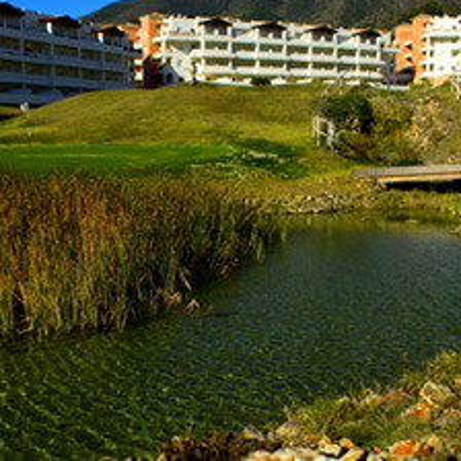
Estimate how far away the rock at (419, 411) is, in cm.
699.2
